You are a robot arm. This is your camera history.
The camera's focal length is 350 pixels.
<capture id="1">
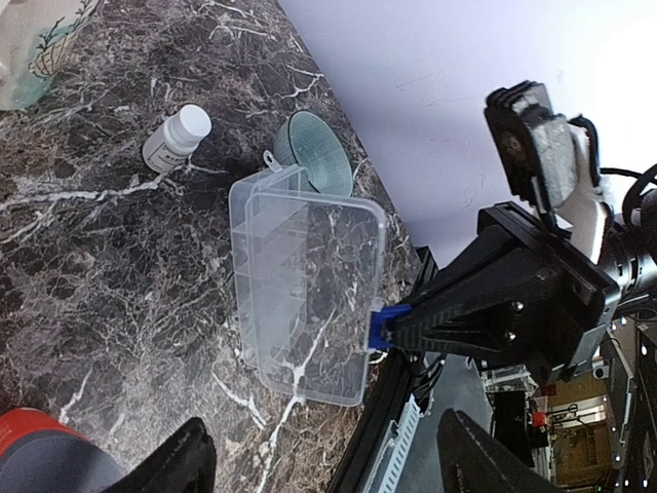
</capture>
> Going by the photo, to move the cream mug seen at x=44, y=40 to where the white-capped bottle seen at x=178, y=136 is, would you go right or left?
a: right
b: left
a
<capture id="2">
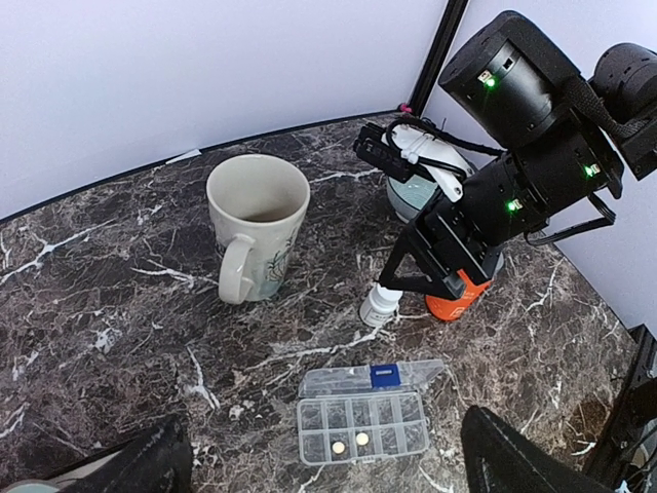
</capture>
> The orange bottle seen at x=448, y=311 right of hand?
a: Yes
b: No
a
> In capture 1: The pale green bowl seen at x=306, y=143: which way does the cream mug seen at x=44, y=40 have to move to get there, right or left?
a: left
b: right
b
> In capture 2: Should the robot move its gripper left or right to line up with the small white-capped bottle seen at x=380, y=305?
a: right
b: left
a
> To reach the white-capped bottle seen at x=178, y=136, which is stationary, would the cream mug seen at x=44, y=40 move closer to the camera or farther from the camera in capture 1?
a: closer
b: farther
b
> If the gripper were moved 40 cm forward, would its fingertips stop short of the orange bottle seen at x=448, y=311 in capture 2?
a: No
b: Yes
a
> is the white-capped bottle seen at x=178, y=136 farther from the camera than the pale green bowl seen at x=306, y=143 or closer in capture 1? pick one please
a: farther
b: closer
b
